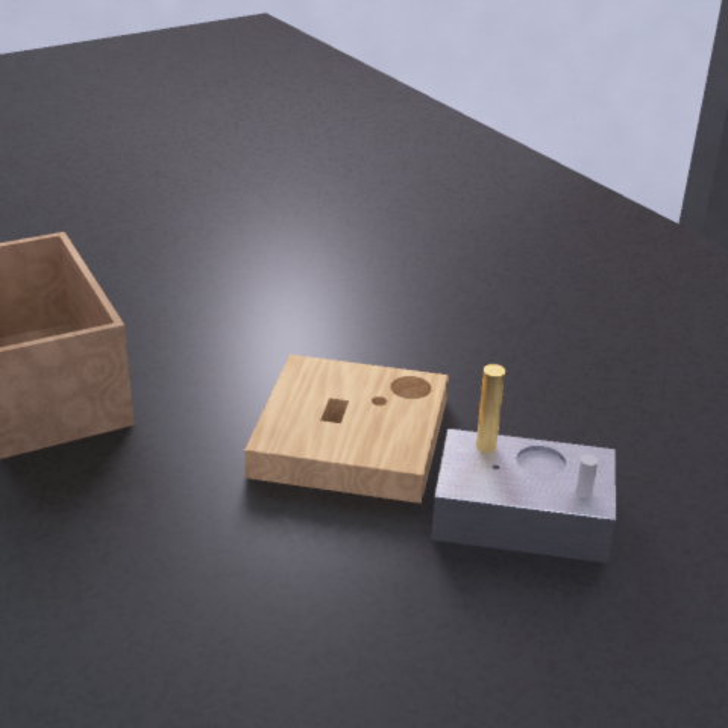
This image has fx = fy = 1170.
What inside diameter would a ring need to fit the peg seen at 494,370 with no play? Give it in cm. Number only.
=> 1.3
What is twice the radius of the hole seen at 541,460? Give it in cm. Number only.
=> 3.0
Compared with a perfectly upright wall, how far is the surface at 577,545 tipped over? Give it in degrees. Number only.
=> 0
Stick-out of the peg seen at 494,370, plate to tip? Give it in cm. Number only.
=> 5.6
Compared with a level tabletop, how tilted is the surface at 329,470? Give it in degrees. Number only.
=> 89
